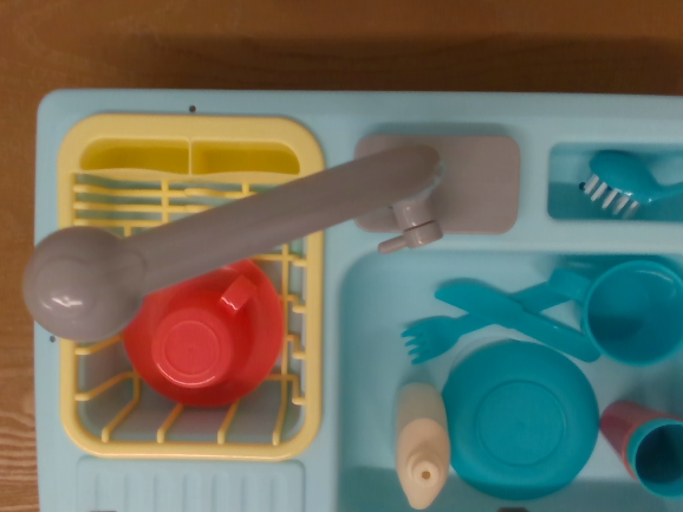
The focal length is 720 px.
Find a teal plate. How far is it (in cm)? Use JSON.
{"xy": [518, 419], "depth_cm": 44.2}
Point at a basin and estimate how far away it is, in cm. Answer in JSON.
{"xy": [366, 485], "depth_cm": 45.2}
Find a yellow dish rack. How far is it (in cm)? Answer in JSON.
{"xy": [193, 135], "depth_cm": 38.6}
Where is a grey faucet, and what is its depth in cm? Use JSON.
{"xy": [222, 229], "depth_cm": 20.9}
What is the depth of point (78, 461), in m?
0.403
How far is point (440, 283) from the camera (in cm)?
44.8
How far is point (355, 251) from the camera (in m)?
0.387
